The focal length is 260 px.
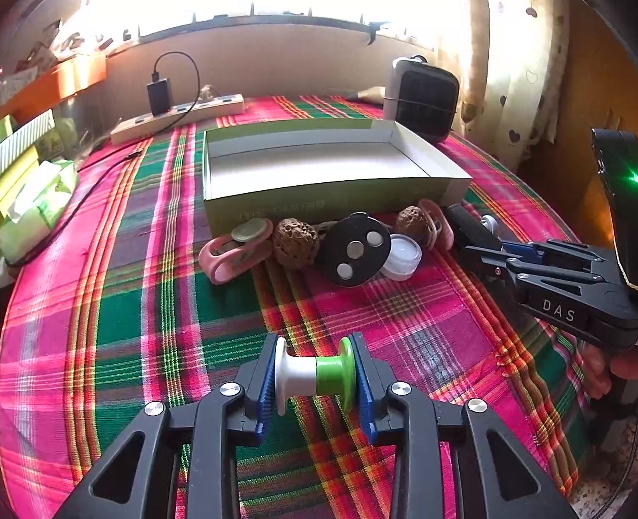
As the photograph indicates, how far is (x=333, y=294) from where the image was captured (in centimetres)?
15.1

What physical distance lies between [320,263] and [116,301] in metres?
0.14

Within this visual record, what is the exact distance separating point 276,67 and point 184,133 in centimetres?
34.1

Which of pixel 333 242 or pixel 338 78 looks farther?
pixel 338 78

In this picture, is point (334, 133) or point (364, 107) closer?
point (334, 133)

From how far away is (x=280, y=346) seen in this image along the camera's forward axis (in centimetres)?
9.9

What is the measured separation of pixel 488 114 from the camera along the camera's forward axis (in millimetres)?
656

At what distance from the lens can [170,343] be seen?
11.9 centimetres

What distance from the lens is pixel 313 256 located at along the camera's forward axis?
150 millimetres

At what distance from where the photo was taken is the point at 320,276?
0.525ft

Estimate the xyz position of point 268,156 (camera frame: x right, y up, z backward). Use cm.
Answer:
(-5.4, 11.3, -26.2)

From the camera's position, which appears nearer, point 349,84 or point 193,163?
point 193,163

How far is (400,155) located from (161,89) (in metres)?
0.41

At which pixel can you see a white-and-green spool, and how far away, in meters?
(313,376), 0.091 meters

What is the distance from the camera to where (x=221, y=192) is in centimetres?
20.9

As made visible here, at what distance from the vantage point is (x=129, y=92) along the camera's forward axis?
1.268ft

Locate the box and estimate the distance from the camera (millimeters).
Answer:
(313,199), 173 millimeters

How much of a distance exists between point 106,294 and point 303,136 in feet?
0.84

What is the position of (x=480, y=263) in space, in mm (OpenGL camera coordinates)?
(116, -2, -159)

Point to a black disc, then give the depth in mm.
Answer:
(357, 250), 146 mm
